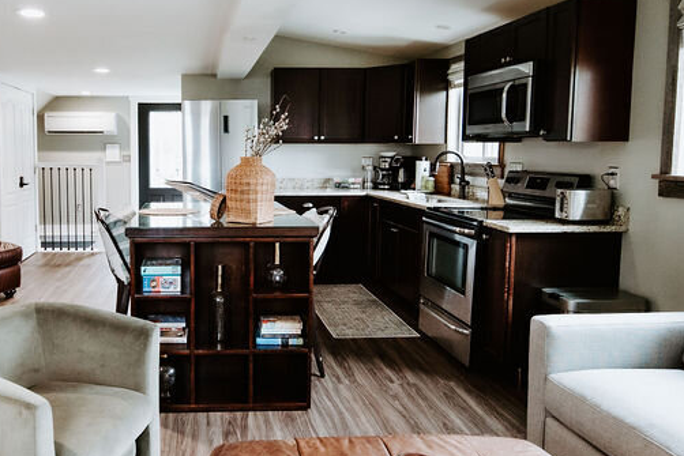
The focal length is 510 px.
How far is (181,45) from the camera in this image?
403 cm

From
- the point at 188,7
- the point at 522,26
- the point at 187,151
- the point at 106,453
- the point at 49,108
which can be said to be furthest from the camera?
the point at 49,108

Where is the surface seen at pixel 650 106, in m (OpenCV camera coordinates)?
(1.56, -0.67, 3.26)

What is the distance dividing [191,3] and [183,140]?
2448 mm

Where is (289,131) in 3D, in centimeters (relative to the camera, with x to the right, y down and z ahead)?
(-61, -102, 534)

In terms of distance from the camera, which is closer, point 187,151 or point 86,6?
point 86,6

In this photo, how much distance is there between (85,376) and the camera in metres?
1.75

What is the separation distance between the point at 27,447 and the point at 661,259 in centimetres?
316

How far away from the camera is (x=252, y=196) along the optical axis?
2.54 metres

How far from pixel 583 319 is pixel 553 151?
1865 millimetres

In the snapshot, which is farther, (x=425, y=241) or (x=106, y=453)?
(x=425, y=241)

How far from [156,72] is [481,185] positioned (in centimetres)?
345

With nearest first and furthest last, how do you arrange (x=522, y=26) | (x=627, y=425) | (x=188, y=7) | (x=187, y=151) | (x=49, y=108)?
(x=627, y=425), (x=188, y=7), (x=522, y=26), (x=187, y=151), (x=49, y=108)

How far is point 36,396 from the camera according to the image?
45.9 inches

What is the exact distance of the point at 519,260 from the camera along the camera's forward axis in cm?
328

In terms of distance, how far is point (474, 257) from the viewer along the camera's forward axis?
344 centimetres

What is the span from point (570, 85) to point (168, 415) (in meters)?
2.84

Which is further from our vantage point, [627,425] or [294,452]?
[627,425]

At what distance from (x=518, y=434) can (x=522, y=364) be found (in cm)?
59

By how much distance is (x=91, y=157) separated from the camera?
6.87 meters

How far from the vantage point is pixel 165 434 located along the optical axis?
7.64 ft

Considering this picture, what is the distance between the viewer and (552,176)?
3.86 metres

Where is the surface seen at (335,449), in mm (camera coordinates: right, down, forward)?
(-47, 632, 1558)
